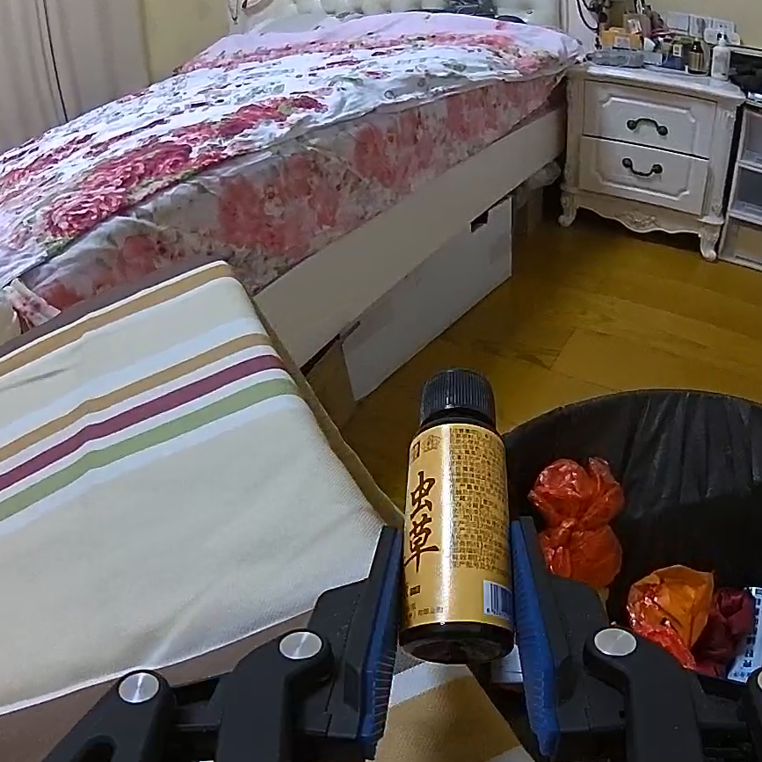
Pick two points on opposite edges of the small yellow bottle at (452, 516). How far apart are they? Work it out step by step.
Actual size ≈ 2.2 cm
Endpoints: (405, 516), (507, 516)
Size in the image = 507 - 405 = 102 px
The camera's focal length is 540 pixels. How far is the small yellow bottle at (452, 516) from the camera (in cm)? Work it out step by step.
Depth = focal length × actual size / size in the image = 540 × 2.2 / 102 = 11.6 cm
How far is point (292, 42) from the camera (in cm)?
163.6
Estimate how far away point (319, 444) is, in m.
0.192
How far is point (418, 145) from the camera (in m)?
0.915
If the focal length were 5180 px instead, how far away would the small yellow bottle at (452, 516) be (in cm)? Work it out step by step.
Depth = focal length × actual size / size in the image = 5180 × 2.2 / 102 = 111.7 cm
